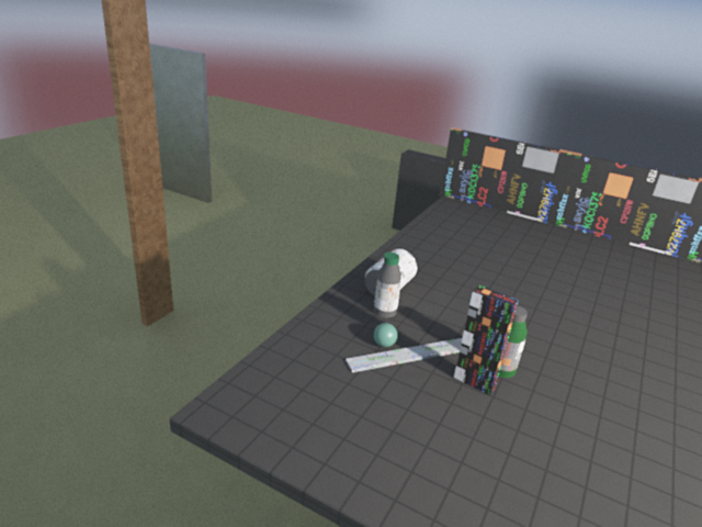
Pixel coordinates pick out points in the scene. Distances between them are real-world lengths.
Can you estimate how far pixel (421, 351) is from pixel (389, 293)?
around 13 centimeters
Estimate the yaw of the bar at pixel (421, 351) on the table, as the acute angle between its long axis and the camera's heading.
around 67°
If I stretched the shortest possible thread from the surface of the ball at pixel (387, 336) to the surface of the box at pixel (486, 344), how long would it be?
around 12 centimeters
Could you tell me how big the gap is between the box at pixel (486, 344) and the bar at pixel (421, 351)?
around 5 centimeters
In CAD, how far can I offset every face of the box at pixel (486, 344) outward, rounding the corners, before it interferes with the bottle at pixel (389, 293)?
around 19 centimeters
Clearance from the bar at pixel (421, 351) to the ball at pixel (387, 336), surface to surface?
around 1 centimeter
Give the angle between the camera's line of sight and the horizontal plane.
around 28°
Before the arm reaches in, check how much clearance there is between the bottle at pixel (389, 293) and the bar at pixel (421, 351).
around 10 centimeters
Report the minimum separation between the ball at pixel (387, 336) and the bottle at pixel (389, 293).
around 7 centimeters
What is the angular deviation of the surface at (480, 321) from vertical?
around 0°
